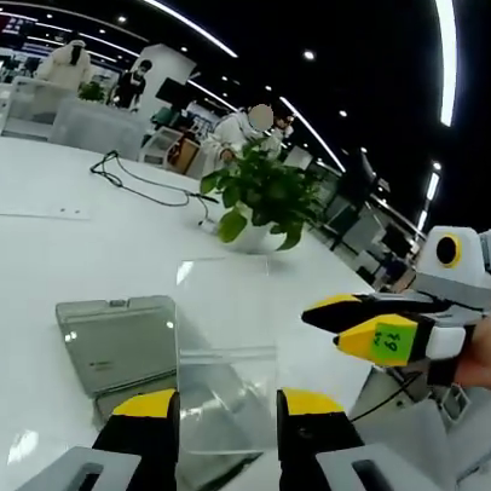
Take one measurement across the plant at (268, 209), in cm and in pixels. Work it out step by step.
Physical size ≈ 28.1 cm
Edge pixels: (234, 165), (295, 245)
Apparent size = √((295 - 234)² + (245 - 165)²) = 101 px
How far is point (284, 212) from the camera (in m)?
0.630
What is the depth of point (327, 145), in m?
4.714
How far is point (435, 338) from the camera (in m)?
0.110
